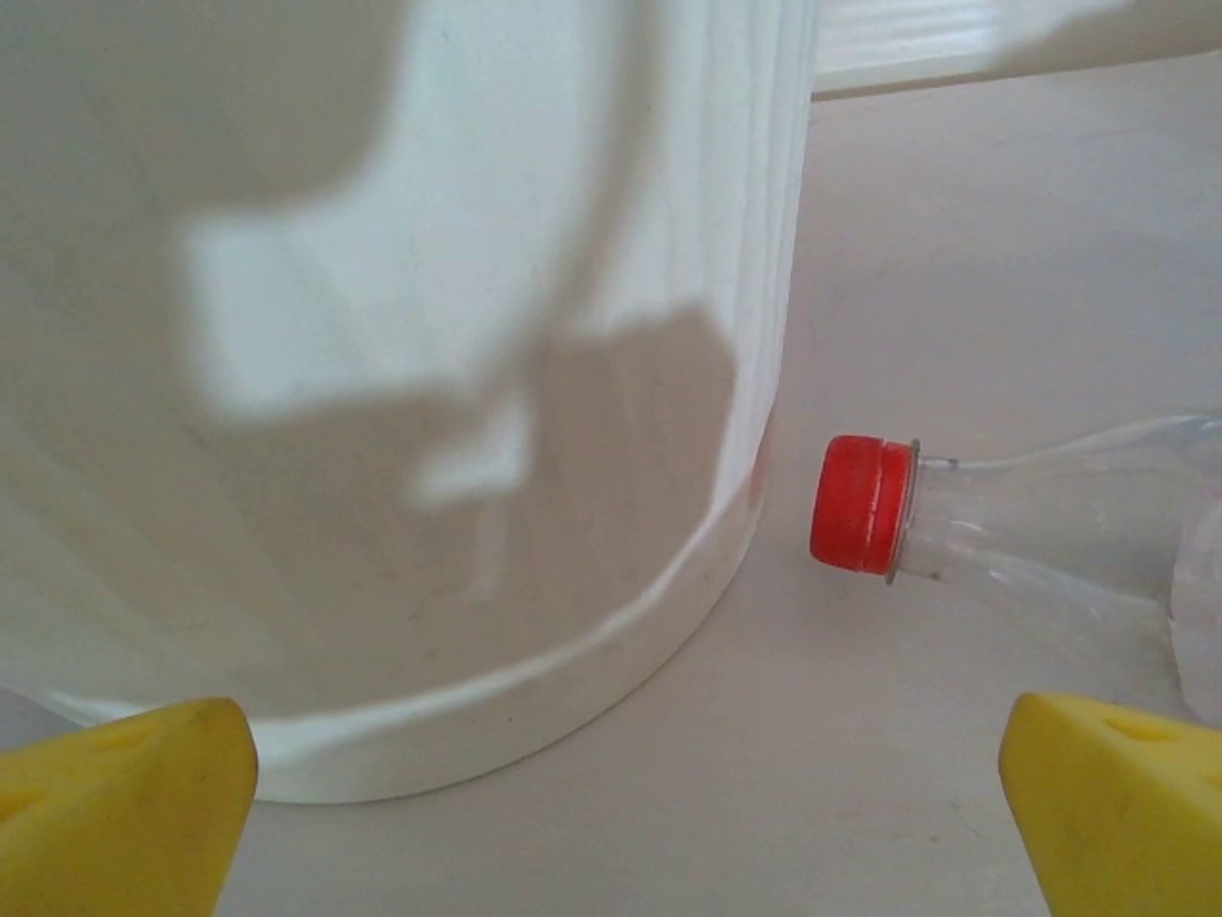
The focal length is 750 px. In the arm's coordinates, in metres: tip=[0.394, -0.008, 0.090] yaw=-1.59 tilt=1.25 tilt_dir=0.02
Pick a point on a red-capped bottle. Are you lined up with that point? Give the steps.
Red-capped bottle: at (1041, 526)
Spot straight below the gripper: (672, 915)
Error right in the image: about 0.101 m
Error up in the image: about 0.086 m
Image right, in the arm's axes = (cos(yaw), sin(yaw)) = (cos(-1.59), sin(-1.59)) = (-0.019, -1.000)
Image up, in the arm's axes = (-sin(yaw), cos(yaw)) = (1.000, -0.019)
Move = error right * image right + error up * image up = 0.101 * (-0.019, -1.000) + 0.086 * (1.000, -0.019) = (0.084, -0.103) m
New position = tip + move = (0.394, -0.008) + (0.084, -0.103) = (0.478, -0.111) m
Length of the move = sqrt(0.084^2 + (-0.103)^2) = 0.133 m
Lined up (within 0.02 m)? 0.133 >= 0.02, so no
